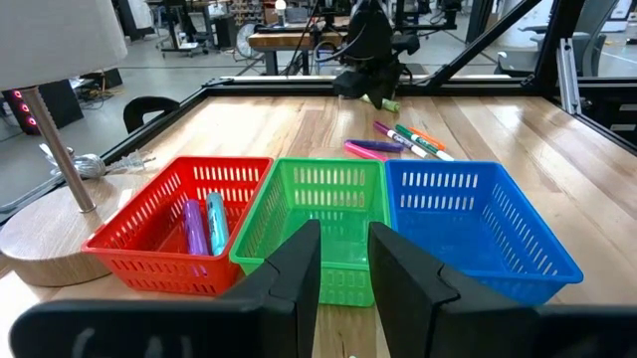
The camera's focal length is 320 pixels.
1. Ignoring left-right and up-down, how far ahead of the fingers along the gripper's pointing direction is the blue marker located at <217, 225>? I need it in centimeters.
Roughly 17.6 cm ahead of the tips.
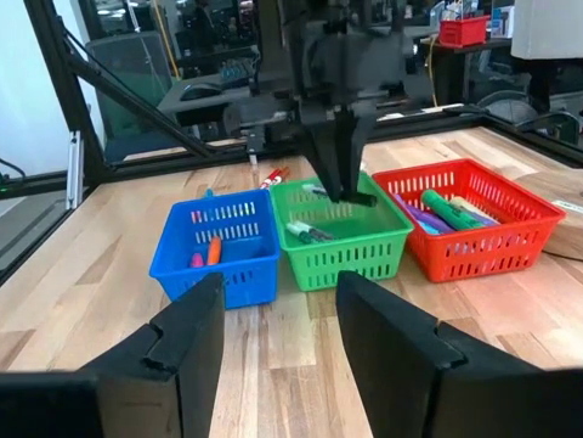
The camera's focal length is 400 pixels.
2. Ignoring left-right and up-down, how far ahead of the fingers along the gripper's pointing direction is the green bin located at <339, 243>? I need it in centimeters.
Roughly 20.2 cm ahead of the tips.
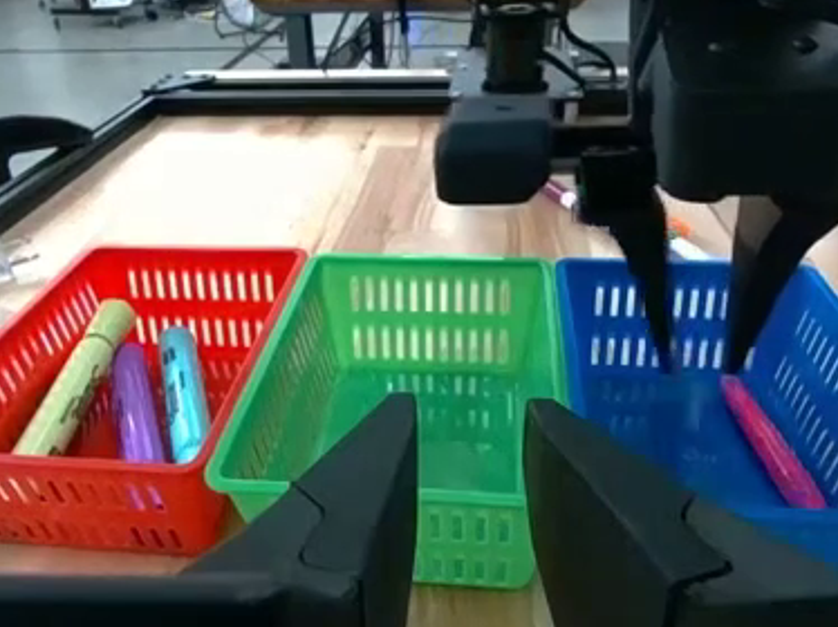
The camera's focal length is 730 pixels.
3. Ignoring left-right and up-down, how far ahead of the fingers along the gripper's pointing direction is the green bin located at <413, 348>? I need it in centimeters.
Roughly 23.4 cm ahead of the tips.
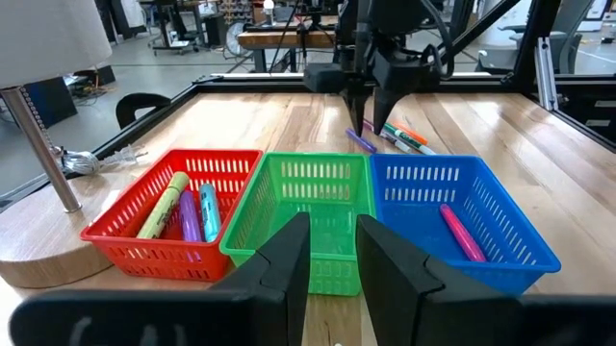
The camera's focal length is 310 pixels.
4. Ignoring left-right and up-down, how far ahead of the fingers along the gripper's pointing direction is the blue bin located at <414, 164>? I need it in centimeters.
Roughly 22.0 cm ahead of the tips.
